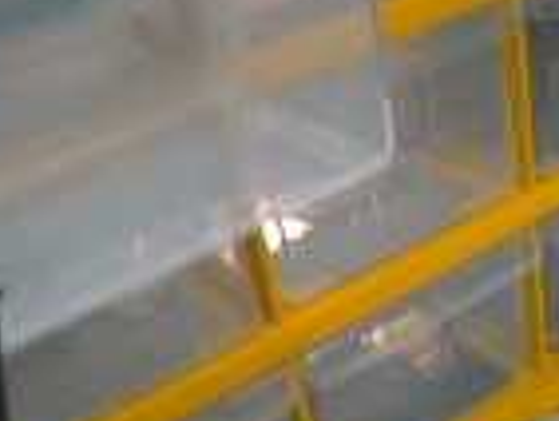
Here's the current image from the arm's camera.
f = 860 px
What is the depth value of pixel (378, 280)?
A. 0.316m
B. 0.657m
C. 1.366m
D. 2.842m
A. 0.316m
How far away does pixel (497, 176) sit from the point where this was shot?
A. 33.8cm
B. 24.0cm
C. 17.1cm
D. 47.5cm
A. 33.8cm
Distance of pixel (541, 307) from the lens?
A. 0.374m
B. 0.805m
A. 0.374m
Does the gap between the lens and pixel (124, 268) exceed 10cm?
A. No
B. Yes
B. Yes
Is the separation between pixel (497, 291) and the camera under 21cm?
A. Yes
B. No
B. No
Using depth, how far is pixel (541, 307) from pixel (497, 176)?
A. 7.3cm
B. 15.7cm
A. 7.3cm
